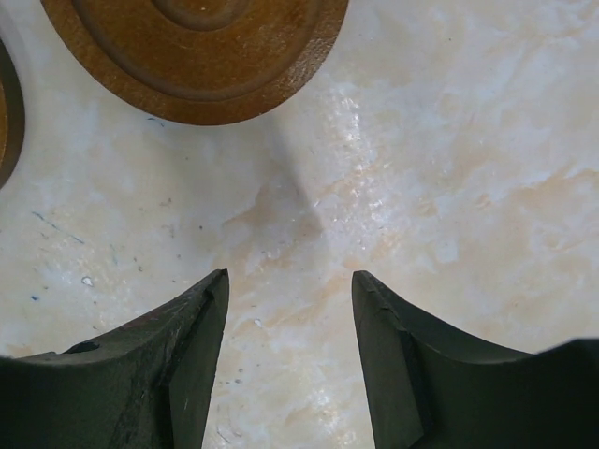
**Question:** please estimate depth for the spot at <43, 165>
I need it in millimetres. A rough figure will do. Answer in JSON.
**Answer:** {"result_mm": 151}

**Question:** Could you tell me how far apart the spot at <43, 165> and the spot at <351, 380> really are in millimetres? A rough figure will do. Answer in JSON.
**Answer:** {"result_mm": 188}

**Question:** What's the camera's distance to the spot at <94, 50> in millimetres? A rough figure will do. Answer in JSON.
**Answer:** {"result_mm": 130}

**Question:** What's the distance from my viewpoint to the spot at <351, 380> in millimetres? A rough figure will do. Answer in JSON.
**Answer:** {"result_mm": 211}

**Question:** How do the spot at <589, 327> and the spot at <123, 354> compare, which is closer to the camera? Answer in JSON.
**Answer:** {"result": "spot at <123, 354>"}

